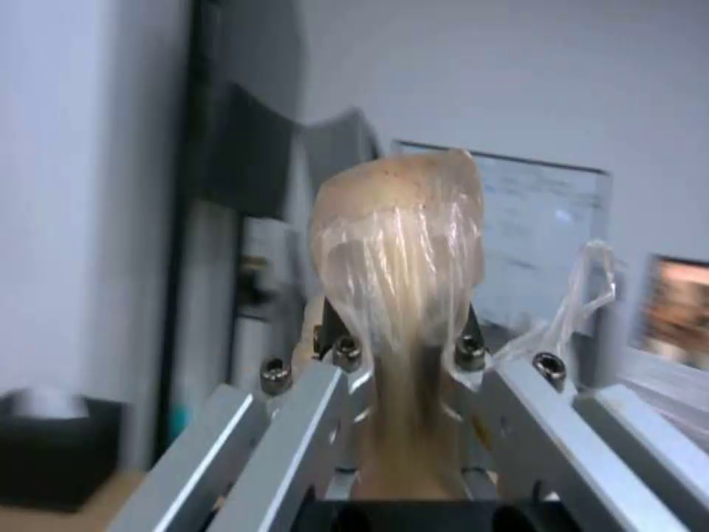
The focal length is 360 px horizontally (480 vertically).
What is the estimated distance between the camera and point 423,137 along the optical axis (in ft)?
9.148

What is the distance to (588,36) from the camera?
2608 mm

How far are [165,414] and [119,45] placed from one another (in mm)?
576

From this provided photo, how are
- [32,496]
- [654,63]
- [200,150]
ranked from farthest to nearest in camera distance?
1. [654,63]
2. [200,150]
3. [32,496]

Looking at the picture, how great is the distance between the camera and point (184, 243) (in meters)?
0.797

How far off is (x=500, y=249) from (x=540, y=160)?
0.585 meters

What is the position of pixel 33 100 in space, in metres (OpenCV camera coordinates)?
(-0.608, -0.231, 0.670)

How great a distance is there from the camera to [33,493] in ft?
1.881

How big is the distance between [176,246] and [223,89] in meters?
0.285

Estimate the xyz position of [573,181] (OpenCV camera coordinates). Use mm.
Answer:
(1677, -478, 2744)

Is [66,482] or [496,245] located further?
[496,245]

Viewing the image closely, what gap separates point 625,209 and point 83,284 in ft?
10.804

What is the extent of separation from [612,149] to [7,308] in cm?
335.4

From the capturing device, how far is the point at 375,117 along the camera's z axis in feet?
9.177

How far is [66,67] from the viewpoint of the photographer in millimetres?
662

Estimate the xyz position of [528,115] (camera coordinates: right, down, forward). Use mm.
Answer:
(1309, -845, 2706)

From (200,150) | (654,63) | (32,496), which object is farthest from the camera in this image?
(654,63)

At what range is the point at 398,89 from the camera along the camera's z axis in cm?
277.1

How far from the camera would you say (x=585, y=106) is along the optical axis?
8.734ft

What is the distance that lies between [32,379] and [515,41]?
9.961 feet

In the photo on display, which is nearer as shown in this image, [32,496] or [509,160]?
[32,496]

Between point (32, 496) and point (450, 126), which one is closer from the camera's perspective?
point (32, 496)

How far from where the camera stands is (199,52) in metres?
0.780
